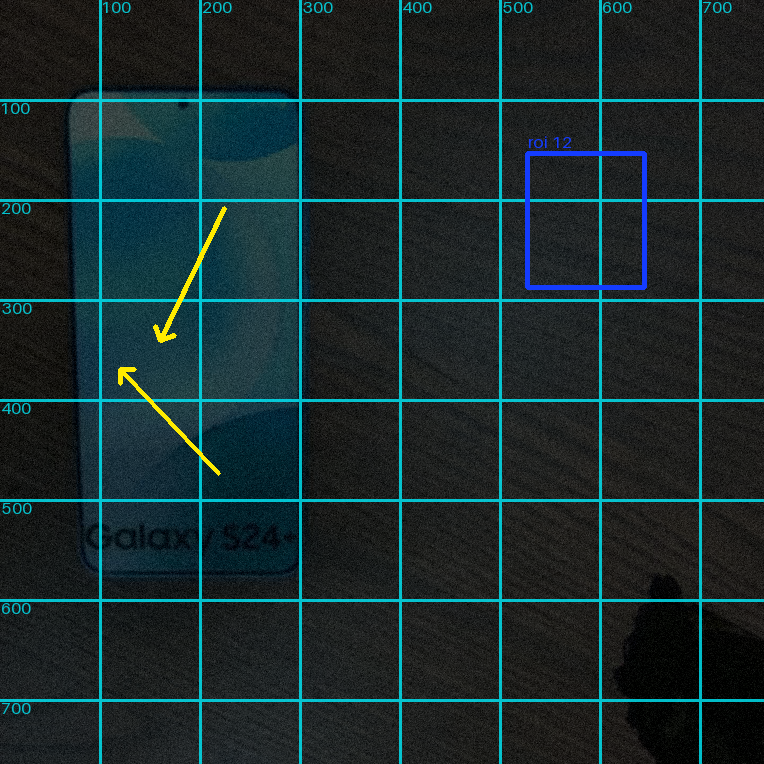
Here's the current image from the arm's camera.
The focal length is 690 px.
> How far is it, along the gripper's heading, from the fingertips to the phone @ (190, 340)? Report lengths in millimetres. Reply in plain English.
Around 135 millimeters forward.
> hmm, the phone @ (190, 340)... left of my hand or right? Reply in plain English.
Left, that's it.
